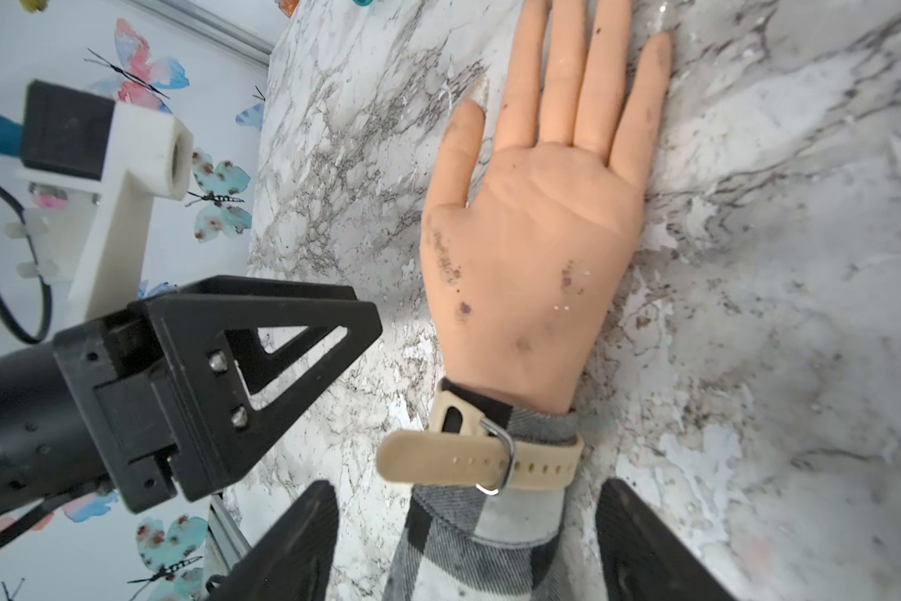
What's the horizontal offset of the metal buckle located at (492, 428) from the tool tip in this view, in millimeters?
12 mm to the right.
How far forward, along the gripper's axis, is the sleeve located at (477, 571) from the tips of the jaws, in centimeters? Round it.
~1 cm.
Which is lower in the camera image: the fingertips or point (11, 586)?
Point (11, 586).
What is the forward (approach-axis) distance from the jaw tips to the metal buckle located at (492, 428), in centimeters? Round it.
~3 cm.
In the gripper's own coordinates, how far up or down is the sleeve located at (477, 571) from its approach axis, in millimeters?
45 mm down.
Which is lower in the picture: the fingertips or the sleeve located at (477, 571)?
The sleeve located at (477, 571).
